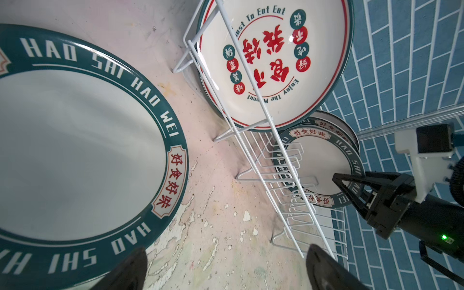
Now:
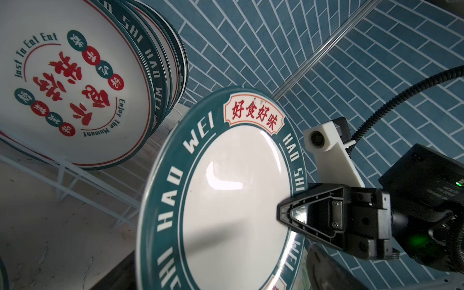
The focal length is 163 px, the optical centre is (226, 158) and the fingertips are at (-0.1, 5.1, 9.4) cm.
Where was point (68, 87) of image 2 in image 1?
[263, 55]
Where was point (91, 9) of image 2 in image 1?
out of view
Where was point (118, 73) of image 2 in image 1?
[310, 56]
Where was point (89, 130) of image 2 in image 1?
[253, 95]
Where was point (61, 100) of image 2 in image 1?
[251, 64]
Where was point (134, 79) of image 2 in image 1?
[321, 67]
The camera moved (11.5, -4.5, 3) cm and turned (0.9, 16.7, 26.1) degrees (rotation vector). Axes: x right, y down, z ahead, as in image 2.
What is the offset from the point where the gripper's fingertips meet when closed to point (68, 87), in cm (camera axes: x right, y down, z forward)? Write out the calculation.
Match in image 1: (263, 55)
Lens distortion: small
Without the rotation = (263, 55) rotated by (-0.9, -16.7, -26.1) degrees = (168, 62)
Shift in x = 168 - 68 = 100 px
Pixels from centre = 168 - 226 = -58 px
Depth = (focal length * move right - pixels from centre * move ahead) / shift = (163 * 11.5 - (-58) * 3) / 100 = (1874.5 - (-174)) / 100 = 2048.5 / 100 = 20.5 cm
Right of the camera ~ -19.8 cm
Down from the camera ~ -8.4 cm
From the fingertips = (right, down, depth) - fingertips = (-19.8, -8.4, 20.5) - (-0.1, 5.1, 9.4) = (-19.7, -13.5, 11.1) cm
Would closing now pinch that exact spot? no
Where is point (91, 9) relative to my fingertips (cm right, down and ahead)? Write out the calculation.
Match in image 1: out of view, so can't triangulate
Depth by eye ~ 16.5 cm
Right of the camera ~ -13.5 cm
Down from the camera ~ -14.2 cm
From the fingertips = (right, down, depth) - fingertips = (-13.5, -14.2, 16.5) - (-0.1, 5.1, 9.4) = (-13.4, -19.3, 7.1) cm
Would closing now pinch that exact spot? no
